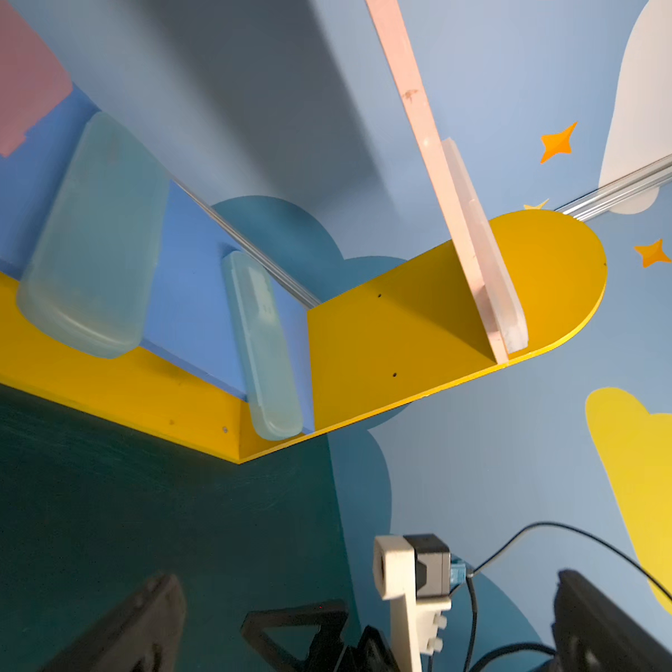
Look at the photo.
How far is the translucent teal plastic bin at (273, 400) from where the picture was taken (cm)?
41.5 centimetres or so.
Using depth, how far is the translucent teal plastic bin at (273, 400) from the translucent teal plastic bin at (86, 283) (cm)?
~20.1 centimetres
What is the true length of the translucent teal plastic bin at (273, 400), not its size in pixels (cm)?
It measures roughly 21.7 centimetres.
